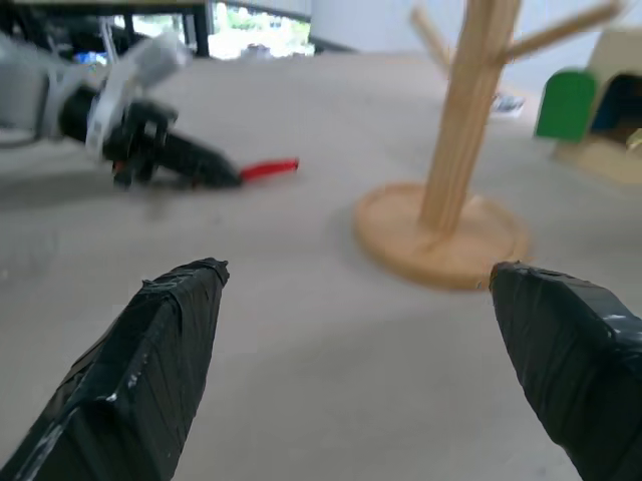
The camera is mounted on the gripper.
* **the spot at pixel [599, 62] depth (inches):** 14
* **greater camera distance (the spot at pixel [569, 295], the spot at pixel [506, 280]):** spot at pixel [506, 280]
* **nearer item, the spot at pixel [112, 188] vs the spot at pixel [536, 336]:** spot at pixel [536, 336]
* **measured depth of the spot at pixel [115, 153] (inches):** 12
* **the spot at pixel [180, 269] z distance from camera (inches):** 4
